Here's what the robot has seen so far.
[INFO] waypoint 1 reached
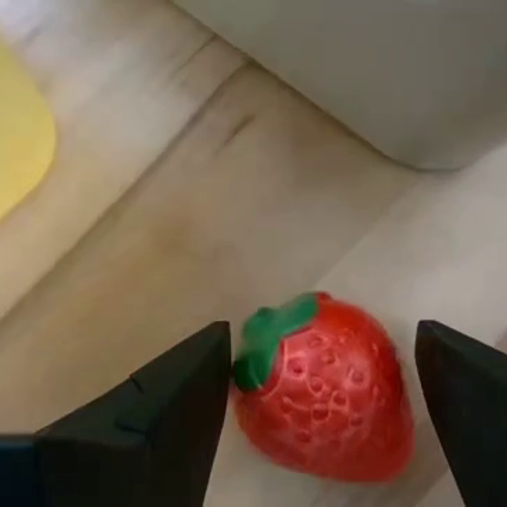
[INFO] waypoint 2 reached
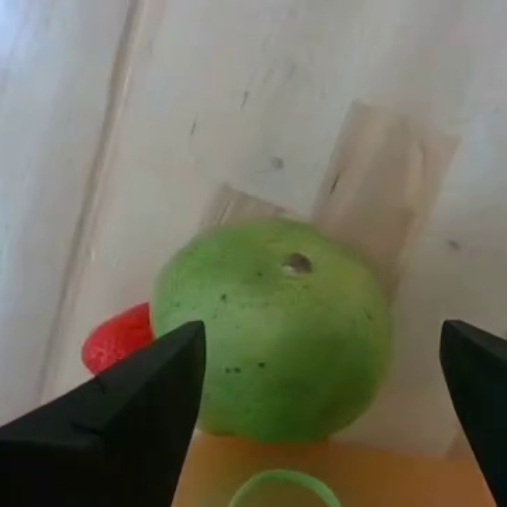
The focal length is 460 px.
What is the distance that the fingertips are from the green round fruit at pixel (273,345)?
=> 1.8 centimeters
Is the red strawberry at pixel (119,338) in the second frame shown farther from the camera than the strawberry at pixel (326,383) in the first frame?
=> yes
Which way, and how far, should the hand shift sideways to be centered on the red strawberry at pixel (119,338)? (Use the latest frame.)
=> left 7.6 centimeters
